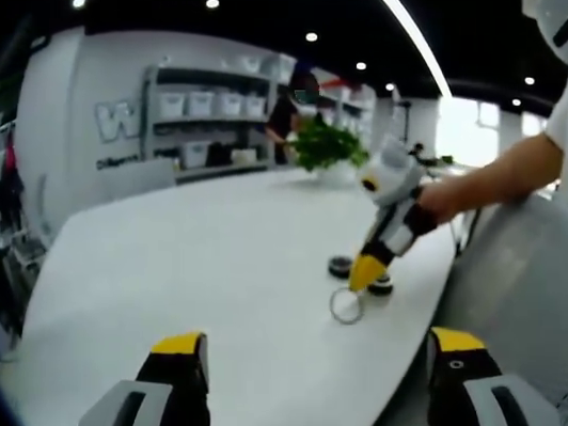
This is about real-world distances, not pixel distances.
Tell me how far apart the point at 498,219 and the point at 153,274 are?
0.602 metres

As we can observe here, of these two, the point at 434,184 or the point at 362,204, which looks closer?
the point at 434,184

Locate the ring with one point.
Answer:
(345, 304)

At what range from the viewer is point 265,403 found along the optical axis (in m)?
0.144

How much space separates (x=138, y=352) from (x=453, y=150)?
5.439 m

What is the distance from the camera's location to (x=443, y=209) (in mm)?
252

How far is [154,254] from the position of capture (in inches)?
15.89

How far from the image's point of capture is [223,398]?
14.5 centimetres

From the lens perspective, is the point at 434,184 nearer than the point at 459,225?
Yes

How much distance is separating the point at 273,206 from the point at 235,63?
2.300 m

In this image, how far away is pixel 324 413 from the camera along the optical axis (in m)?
0.131

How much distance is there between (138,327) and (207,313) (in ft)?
0.326

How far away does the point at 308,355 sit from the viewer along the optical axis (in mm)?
197

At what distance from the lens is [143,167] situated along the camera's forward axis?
1102 millimetres

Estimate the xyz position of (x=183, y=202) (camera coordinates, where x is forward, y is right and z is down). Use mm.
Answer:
(788, -376, -44)

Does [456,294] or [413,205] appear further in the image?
[456,294]

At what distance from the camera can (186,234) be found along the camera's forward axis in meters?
0.498

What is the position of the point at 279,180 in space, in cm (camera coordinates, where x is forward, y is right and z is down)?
(115.4, -2.6, -16.3)
